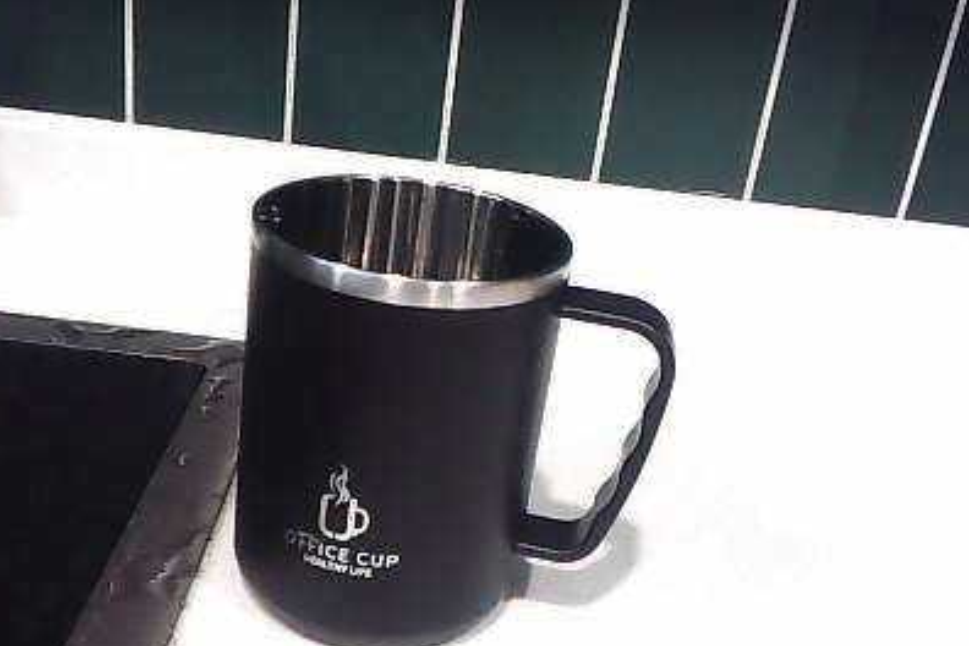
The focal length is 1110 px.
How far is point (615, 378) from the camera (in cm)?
48.1
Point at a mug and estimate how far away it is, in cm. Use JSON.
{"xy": [409, 299], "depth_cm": 25.4}
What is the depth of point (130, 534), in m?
0.329
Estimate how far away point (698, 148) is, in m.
0.547
